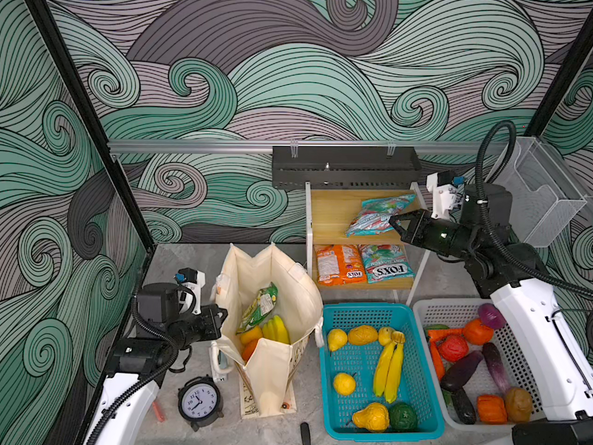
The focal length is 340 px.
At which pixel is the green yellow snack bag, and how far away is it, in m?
(263, 304), 0.939 m
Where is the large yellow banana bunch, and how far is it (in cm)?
(275, 329), 92.5 cm
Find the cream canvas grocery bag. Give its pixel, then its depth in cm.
(269, 307), 95.4 cm
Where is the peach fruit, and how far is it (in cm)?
(255, 333), 93.5 cm
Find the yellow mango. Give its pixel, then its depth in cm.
(362, 335), 93.9 cm
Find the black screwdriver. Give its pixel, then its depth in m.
(304, 428), 0.818 m
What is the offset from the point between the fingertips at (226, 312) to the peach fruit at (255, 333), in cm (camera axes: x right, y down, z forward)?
4.6, 7.9, 17.8
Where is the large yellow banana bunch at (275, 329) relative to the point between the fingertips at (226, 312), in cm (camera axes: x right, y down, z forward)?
10.2, 6.6, 16.8
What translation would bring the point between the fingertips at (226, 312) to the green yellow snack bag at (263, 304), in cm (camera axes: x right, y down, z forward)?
6.6, -0.3, 18.2
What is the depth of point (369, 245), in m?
0.964
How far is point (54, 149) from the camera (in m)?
0.786
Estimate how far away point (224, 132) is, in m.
0.946
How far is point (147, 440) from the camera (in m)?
0.814
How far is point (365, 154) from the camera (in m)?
0.963
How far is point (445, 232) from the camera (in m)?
0.582
